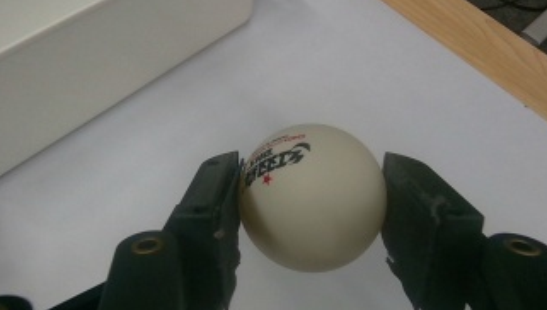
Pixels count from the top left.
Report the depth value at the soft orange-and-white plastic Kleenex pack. I can't find the soft orange-and-white plastic Kleenex pack in this picture.
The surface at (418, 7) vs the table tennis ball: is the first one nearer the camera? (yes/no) no
